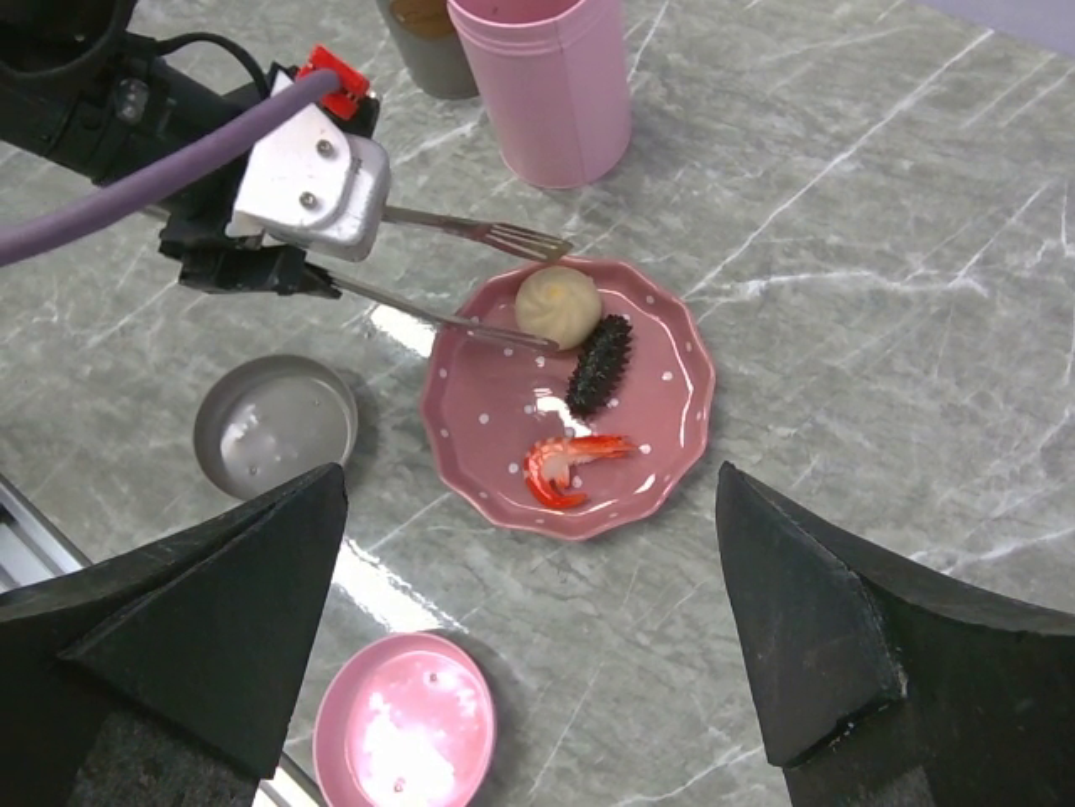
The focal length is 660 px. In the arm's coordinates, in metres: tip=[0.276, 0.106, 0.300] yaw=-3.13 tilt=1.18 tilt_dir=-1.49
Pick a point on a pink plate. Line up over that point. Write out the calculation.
Pink plate: at (491, 399)
Where the gripper would land: (623, 561)
Offset right in the picture ≈ -0.088 m
Offset up in the picture ≈ 0.109 m
Picture right, in the arm's axes = (cos(yaw), sin(yaw)) = (cos(-3.13), sin(-3.13)) = (-1.000, -0.012)
Picture up, in the arm's axes = (-sin(yaw), cos(yaw)) = (0.012, -1.000)
Move = offset right × picture right + offset up × picture up = -0.088 × (-1.000, -0.012) + 0.109 × (0.012, -1.000) = (0.089, -0.108) m
Goal = tip + move = (0.276, 0.106) + (0.089, -0.108) = (0.365, -0.002) m
Length of the move = √(0.089² + (-0.108)²) = 0.140 m
Already lined up (within 0.02 m)? 0.140 ≥ 0.02, so no
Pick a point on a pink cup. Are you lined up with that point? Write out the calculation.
Pink cup: at (546, 59)
Where the gripper would land: (623, 561)
Offset right in the picture ≈ -0.028 m
Offset up in the picture ≈ 0.277 m
Picture right, in the arm's axes = (cos(yaw), sin(yaw)) = (cos(-3.13), sin(-3.13)) = (-1.000, -0.012)
Picture up, in the arm's axes = (-sin(yaw), cos(yaw)) = (0.012, -1.000)
Move = offset right × picture right + offset up × picture up = -0.028 × (-1.000, -0.012) + 0.277 × (0.012, -1.000) = (0.031, -0.277) m
Goal = tip + move = (0.276, 0.106) + (0.031, -0.277) = (0.307, -0.171) m
Length of the move = √(0.031² + (-0.277)²) = 0.279 m
Lined up (within 0.02 m)? 0.279 ≥ 0.02, so no
